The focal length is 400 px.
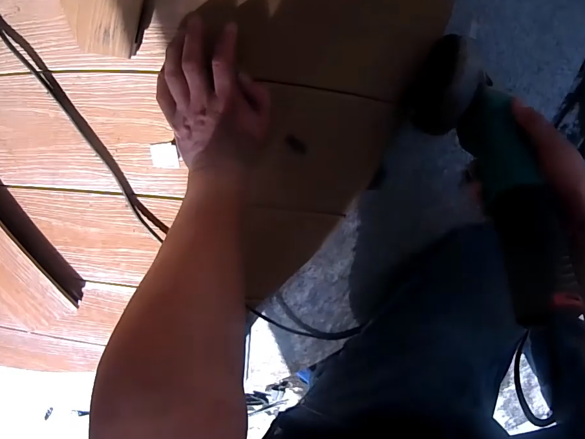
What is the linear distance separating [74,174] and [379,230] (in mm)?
401

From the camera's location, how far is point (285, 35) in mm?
364

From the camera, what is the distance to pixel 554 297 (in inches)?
8.56

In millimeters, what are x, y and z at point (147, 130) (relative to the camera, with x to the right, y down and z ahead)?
(-160, -99, 413)

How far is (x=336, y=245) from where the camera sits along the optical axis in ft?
1.801

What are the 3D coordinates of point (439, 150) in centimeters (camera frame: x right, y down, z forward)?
(17.9, -8.8, 46.7)

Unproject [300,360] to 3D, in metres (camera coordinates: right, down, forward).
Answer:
(0.012, 0.252, 0.688)

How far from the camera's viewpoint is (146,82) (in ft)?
1.252

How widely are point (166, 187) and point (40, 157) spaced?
172 millimetres

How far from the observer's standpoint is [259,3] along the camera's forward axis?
1.131ft

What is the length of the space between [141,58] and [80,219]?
0.752ft

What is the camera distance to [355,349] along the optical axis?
1.587ft

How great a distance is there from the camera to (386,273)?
0.573 metres

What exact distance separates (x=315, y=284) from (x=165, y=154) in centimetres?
28.9

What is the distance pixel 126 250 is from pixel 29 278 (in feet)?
0.550

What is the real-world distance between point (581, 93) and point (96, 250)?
769 millimetres

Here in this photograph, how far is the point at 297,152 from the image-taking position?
1.441 feet

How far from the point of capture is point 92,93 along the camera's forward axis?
1.258 feet
